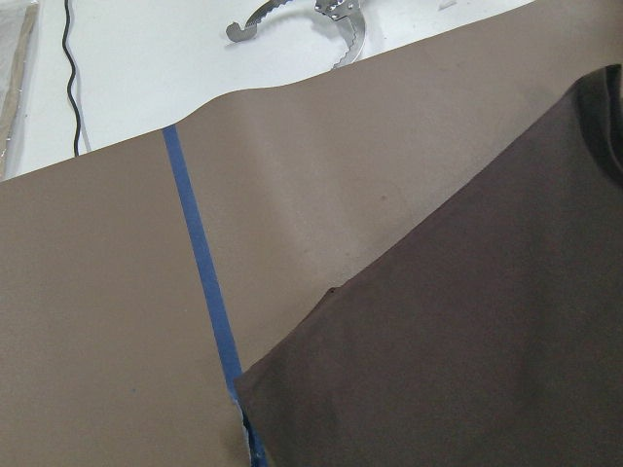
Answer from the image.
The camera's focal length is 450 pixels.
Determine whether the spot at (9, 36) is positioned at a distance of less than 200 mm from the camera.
No
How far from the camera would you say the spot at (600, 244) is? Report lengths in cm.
Around 26.0 cm.
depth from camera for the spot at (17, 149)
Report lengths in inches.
Somewhere near 18.6 in.
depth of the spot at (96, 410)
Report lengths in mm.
Close to 252 mm.
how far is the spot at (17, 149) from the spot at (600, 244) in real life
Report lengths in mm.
Straight line: 529 mm.
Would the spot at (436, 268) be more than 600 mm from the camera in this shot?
No
